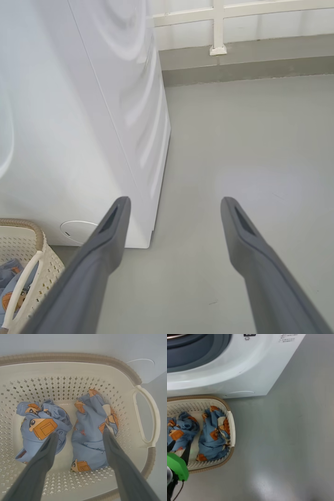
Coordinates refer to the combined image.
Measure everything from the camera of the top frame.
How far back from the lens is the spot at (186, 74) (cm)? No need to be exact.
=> Looks like 94 centimetres.
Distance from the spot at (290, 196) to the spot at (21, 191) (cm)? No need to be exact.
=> Estimated: 51 centimetres.
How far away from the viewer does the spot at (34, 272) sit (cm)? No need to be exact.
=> About 37 centimetres from the camera.
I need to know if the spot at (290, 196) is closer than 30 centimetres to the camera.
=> No
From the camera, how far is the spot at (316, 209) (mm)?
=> I'd estimate 463 millimetres.
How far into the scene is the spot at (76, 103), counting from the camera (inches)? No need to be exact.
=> About 9 inches from the camera.
